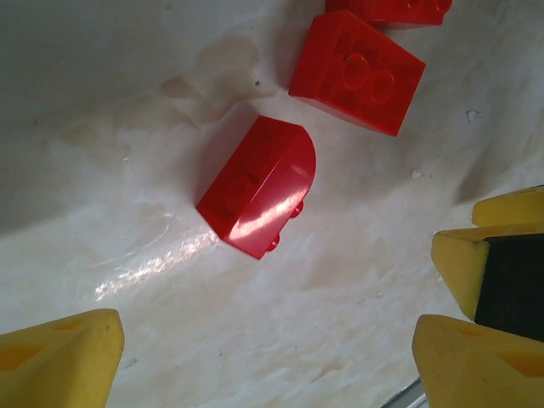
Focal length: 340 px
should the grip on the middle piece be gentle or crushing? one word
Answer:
Gentle
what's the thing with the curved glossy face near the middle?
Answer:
It's a red toy building brick lying on its side.
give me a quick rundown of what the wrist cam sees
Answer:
A few red plastic toy bricks are on a pale, shiny, stained surface, with one cut off at the top edge. Yellow gripper parts show at the bottom corners and the right side, and there's a black piece on the right.
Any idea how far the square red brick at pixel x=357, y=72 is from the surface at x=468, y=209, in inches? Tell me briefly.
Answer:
approx 6in
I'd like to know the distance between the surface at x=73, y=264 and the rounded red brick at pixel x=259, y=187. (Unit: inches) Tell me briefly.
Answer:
I get 3in.
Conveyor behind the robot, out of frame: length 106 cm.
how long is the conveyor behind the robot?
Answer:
106 cm
